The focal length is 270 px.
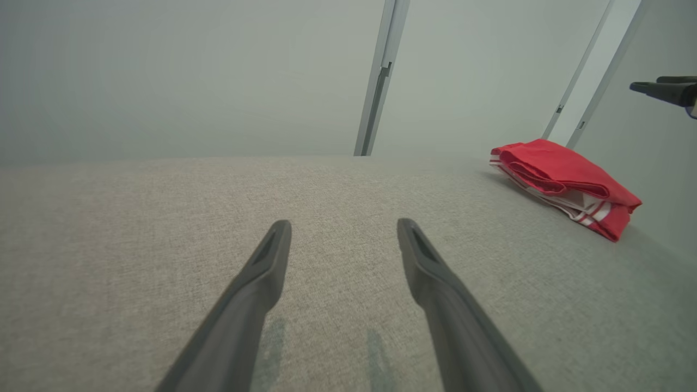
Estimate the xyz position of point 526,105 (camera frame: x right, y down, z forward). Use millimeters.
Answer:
(700, -406, 1022)

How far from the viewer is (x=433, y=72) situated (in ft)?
2.485

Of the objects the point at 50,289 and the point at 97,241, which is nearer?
the point at 50,289

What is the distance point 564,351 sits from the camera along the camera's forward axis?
14.8 cm

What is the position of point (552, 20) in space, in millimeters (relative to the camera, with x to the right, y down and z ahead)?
(688, -632, 852)

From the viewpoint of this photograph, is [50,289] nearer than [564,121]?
Yes

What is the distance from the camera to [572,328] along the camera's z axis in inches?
6.49

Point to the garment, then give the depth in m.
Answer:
[566,174], 0.355 m

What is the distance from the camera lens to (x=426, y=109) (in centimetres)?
81.6

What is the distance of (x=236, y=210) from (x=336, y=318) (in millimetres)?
115

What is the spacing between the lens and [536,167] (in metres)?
0.358

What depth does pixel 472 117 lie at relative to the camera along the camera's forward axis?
0.923m

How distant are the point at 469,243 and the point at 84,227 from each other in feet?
0.889

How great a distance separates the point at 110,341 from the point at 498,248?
25.5cm

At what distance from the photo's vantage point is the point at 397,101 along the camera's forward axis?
0.756 meters

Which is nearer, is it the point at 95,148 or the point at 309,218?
the point at 309,218

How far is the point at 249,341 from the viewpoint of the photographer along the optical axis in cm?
6.5

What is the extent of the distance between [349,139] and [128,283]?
65.9 cm
